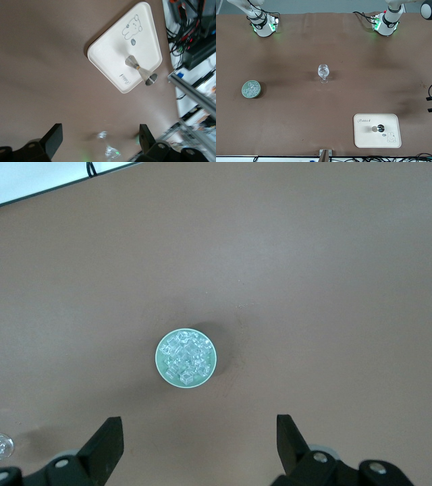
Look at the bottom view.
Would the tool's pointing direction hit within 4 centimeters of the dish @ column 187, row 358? No
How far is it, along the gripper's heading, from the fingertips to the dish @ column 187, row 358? 41.7 centimeters
